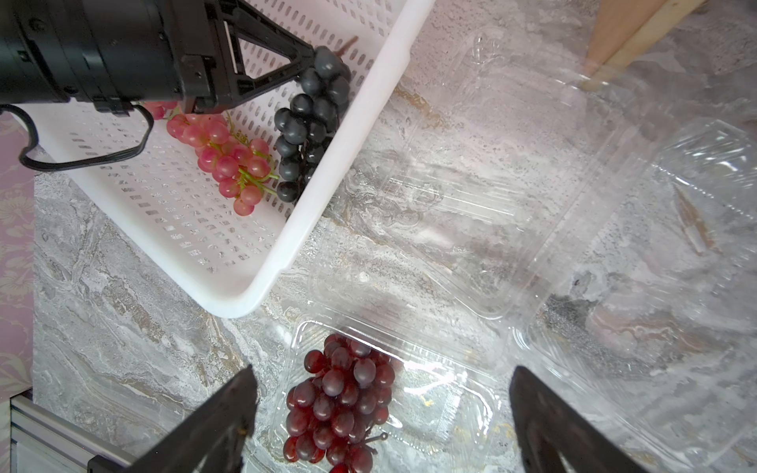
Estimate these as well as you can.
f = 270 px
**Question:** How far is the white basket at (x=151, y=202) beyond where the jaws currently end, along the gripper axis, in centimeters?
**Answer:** The approach-axis offset between the TCP and the white basket at (x=151, y=202) is 15.2 centimeters.

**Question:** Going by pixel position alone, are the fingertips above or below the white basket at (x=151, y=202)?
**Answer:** In the photo, the fingertips are below the white basket at (x=151, y=202).

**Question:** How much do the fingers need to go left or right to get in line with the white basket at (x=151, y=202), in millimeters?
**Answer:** The sideways correction needed to align the end effector with the white basket at (x=151, y=202) is 199 millimeters left.

